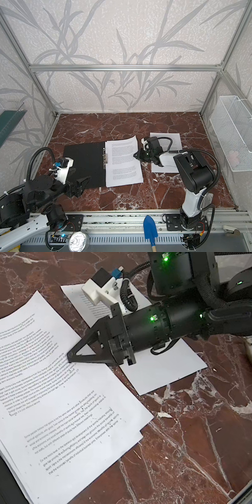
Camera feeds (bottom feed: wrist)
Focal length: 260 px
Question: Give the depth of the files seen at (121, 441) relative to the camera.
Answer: 41.8 cm.

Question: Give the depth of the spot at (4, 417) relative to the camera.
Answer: 34.1 cm.

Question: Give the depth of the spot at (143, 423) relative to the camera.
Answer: 46.2 cm.

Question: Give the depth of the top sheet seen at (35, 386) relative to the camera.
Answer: 39.8 cm.

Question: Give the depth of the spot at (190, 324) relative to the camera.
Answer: 40.7 cm.

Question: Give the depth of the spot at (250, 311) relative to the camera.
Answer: 35.9 cm.

